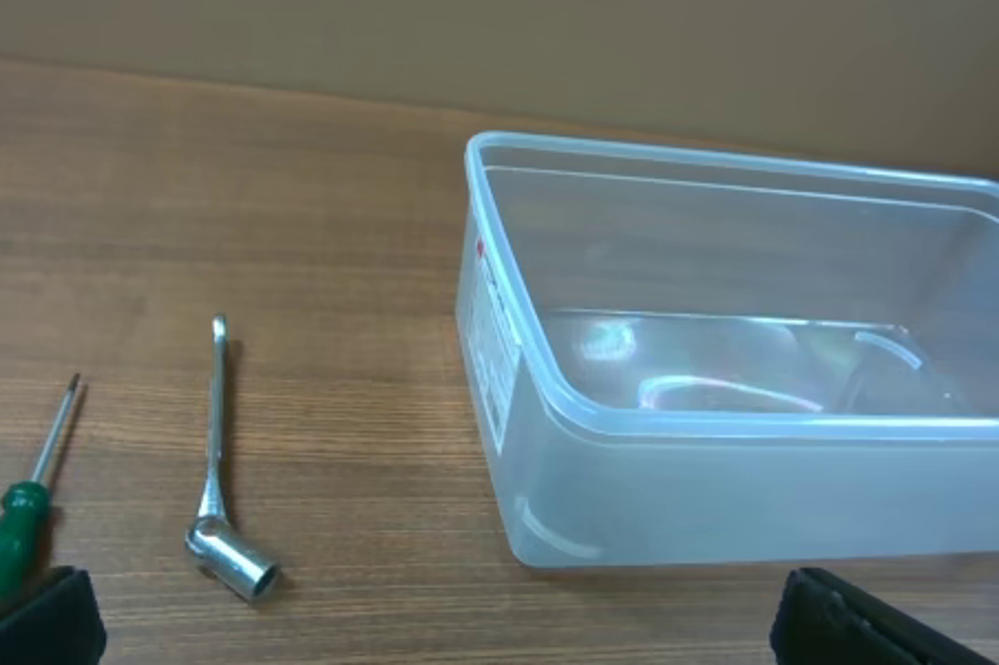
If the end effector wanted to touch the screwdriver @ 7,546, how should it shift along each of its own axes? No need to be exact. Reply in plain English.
Go 147mm to the left, 94mm down and 115mm forward.
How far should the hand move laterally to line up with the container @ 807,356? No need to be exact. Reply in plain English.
From here, 211mm to the right.
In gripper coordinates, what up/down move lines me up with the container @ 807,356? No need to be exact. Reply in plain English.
The up/down offset of the container @ 807,356 from the tool axis, in the gripper frame, is 114mm down.
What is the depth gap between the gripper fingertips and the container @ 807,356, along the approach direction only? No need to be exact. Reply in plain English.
Still 299mm.
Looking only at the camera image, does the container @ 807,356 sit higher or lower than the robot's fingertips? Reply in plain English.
The container @ 807,356 is higher in the camera image.
